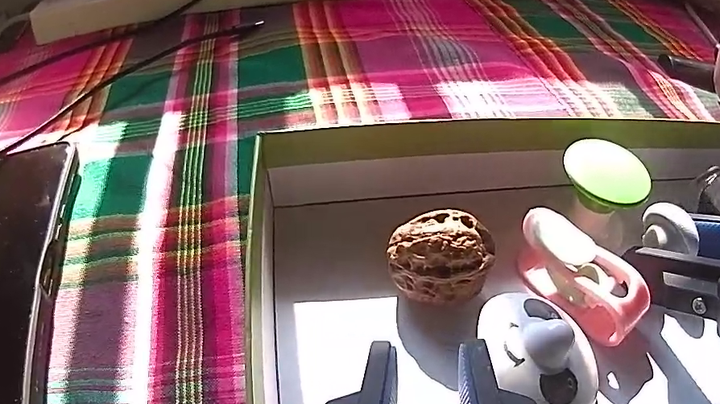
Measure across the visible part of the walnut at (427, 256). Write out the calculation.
Real size ≈ 3.2 cm
Endpoints: (387, 256), (494, 256)
Size in the image = 494 − 387 = 107 px
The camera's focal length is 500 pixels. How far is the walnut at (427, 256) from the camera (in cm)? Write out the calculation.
Distance = focal length × real size ÷ size in the image = 500 × 3.2 ÷ 107 = 15.0 cm
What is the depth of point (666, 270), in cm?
14.9
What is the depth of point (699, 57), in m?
0.330
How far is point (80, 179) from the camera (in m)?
0.181
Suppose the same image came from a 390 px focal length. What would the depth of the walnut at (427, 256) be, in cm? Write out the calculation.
Distance = focal length × real size ÷ size in the image = 390 × 3.2 ÷ 107 = 11.7 cm
